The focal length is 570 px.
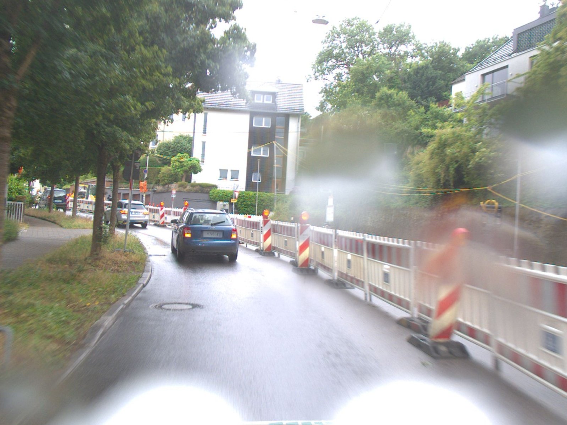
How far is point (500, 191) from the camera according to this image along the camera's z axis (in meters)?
20.6

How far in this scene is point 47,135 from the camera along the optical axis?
9487 millimetres

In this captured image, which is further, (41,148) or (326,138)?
(326,138)

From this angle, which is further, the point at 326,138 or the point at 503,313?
the point at 326,138

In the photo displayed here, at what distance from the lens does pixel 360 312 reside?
28.0 feet

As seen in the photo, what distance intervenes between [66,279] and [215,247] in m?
5.60

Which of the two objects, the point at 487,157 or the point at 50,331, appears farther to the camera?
the point at 487,157

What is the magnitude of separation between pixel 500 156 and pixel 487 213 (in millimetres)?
3246

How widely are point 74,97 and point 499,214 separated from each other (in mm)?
14117

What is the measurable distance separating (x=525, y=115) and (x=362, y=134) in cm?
4066

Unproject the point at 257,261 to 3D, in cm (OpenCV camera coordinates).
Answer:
(-73, 131, 1599)

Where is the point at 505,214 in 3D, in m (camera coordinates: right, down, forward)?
(7.78, 0.07, 20.08)

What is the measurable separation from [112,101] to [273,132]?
47.7 m

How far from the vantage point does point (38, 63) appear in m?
6.96

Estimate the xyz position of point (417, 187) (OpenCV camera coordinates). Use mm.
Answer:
(6350, -1113, 27007)

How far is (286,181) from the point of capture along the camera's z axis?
56.5 m

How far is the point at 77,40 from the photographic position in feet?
22.3

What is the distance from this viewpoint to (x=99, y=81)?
9019mm

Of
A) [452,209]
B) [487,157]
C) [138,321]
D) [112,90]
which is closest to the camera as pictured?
[138,321]

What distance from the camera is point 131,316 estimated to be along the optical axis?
7.66 m

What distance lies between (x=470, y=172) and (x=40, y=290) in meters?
17.8

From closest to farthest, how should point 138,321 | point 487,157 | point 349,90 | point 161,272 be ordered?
point 138,321
point 161,272
point 487,157
point 349,90

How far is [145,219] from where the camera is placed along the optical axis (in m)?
32.0
